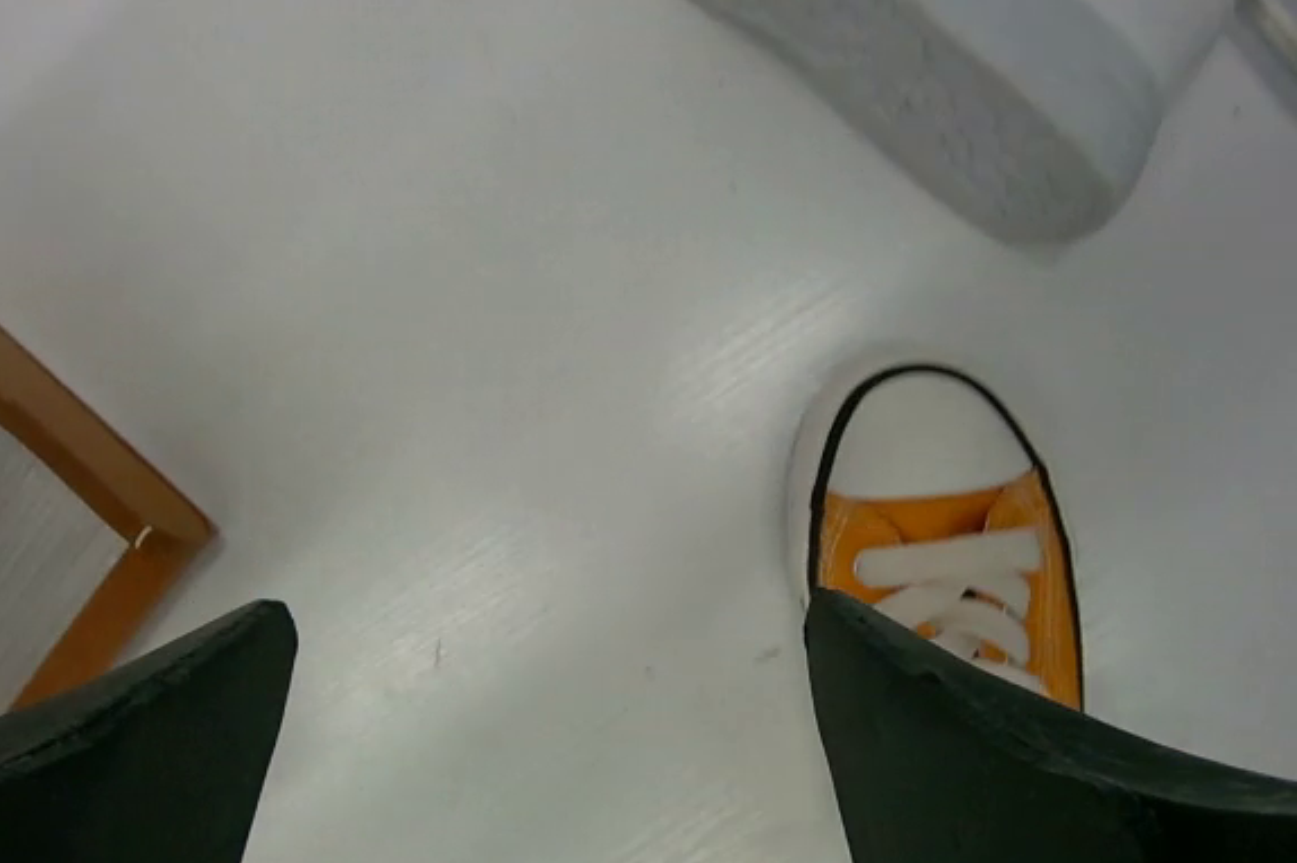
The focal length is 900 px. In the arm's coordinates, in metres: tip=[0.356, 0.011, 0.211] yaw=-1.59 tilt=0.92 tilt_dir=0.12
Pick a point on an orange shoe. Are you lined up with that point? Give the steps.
Orange shoe: pixel (923, 504)
Spot straight below the gripper: (660, 566)
Offset right in the image ≈ 0.086 m
Offset up in the image ≈ 0.021 m
Image right, in the arm's axes = (cos(yaw), sin(yaw)) = (cos(-1.59), sin(-1.59)) = (-0.019, -1.000)
Image up, in the arm's axes = (-sin(yaw), cos(yaw)) = (1.000, -0.019)
Move = offset right × image right + offset up × image up = 0.086 × (-0.019, -1.000) + 0.021 × (1.000, -0.019) = (0.019, -0.086) m
Goal = tip + move = (0.356, 0.011) + (0.019, -0.086) = (0.375, -0.075) m
Distance to move = √(0.019² + (-0.086)²) = 0.088 m
Lined up (within 0.02 m)? 0.088 ≥ 0.02, so no
